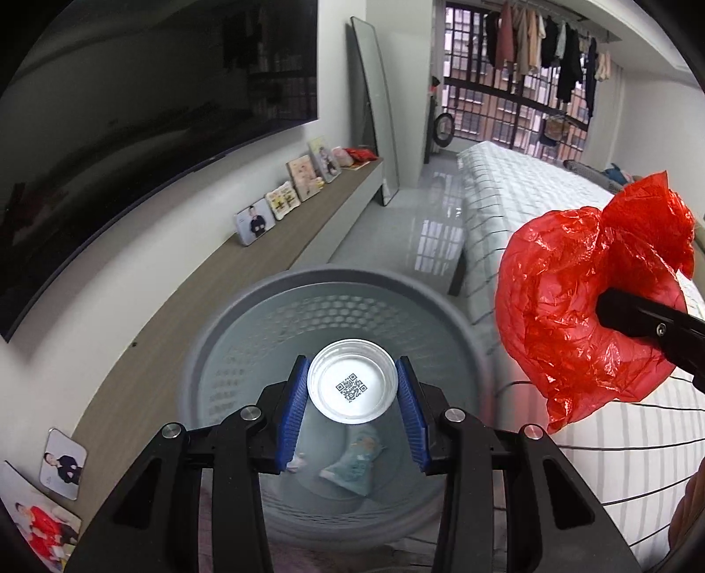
* **pixel of the grey perforated plastic basket:** (229, 335)
* **depth to the surface at (493, 116):** 2.748 meters
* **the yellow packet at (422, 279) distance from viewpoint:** not in the image
